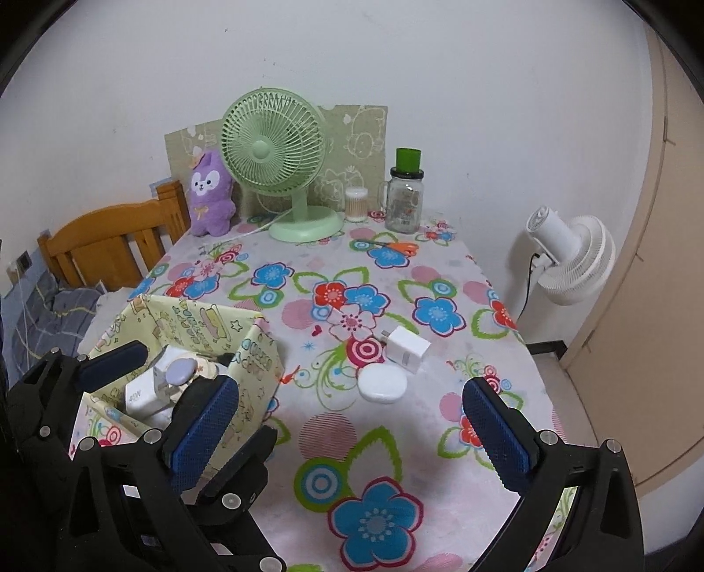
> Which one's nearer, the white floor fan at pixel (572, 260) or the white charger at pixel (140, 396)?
white charger
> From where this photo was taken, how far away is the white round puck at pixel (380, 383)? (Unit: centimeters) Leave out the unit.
28.1
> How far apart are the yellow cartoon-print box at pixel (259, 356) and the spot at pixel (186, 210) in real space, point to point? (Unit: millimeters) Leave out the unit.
643
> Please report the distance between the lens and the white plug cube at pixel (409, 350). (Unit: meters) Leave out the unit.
0.293
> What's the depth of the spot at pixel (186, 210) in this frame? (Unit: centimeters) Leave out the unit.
64.9
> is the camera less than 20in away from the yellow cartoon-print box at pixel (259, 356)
Yes
